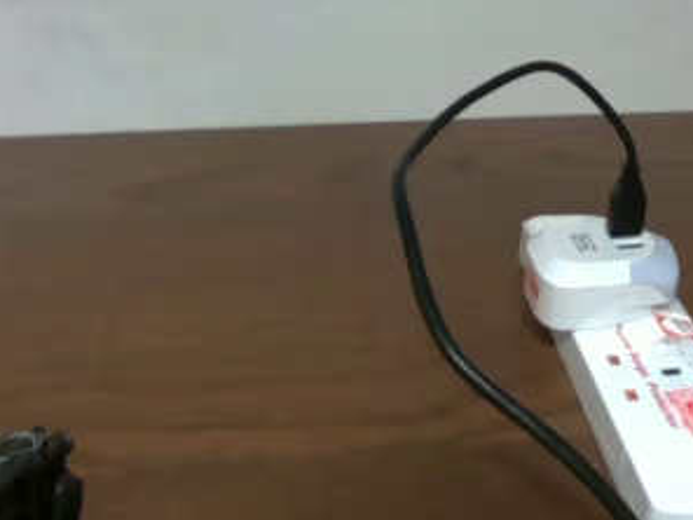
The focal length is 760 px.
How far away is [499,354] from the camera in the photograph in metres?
0.363

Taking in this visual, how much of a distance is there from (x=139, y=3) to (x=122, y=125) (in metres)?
0.099

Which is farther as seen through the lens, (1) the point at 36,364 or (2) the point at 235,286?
(2) the point at 235,286

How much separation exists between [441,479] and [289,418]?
74mm

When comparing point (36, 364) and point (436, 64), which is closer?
point (36, 364)

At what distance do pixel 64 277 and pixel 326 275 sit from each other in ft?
0.482

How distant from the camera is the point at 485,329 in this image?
0.381m

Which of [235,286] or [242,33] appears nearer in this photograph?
[235,286]

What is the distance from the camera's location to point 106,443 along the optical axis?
1.103 ft

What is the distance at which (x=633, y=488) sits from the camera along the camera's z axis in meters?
0.275

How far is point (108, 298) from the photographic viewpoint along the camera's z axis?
42.8 cm

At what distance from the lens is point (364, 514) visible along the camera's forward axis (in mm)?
293

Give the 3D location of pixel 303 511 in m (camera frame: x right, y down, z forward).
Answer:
(-0.015, 0.095, 0.297)

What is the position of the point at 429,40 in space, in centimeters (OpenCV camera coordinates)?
(6.6, -17.1, 58.4)

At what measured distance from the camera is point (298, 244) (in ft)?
1.517

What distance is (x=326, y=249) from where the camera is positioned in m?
0.455

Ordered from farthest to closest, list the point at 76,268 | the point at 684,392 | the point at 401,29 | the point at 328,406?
the point at 401,29, the point at 76,268, the point at 328,406, the point at 684,392

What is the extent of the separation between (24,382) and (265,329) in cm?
11.2

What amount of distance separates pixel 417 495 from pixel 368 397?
0.060 m

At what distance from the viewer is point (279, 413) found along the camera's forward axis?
34.2 centimetres

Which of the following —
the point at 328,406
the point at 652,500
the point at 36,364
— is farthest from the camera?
the point at 36,364

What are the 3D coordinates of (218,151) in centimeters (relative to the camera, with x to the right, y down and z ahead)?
(-9.3, -8.2, 58.2)

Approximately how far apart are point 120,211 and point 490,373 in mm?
277
